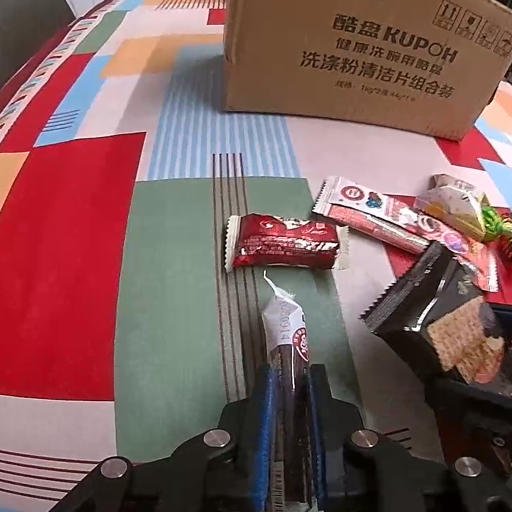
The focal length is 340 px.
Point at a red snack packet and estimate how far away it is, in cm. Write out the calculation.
Location: (282, 241)
Edge pixels: (225, 242), (339, 241)
Apparent span = √((339 − 225)² + (242 − 241)²) = 114 px
Actual span ≈ 5.7 cm
Distance from the camera = focal length × actual span / apparent span = 340 × 5.7 / 114 = 17.0 cm
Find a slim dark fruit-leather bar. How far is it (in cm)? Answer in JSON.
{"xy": [287, 355], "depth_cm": 11.7}
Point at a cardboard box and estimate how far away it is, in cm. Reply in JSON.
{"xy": [365, 48], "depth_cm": 19.0}
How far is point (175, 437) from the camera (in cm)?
12.3
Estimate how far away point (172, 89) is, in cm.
24.5
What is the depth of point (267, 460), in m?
0.074
